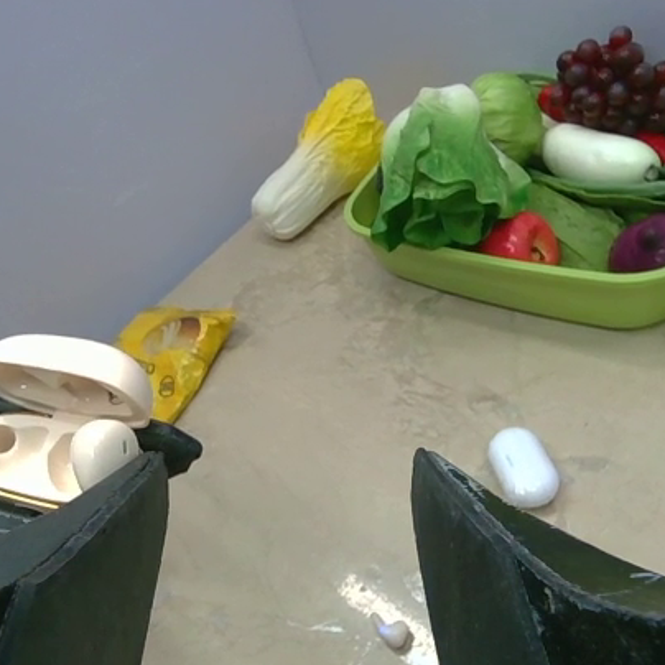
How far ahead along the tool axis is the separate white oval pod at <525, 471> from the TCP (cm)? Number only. 16.7
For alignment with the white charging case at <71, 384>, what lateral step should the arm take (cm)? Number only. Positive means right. -5.3
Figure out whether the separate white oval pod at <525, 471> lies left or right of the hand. right
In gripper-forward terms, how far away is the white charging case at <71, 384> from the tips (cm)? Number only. 2.2
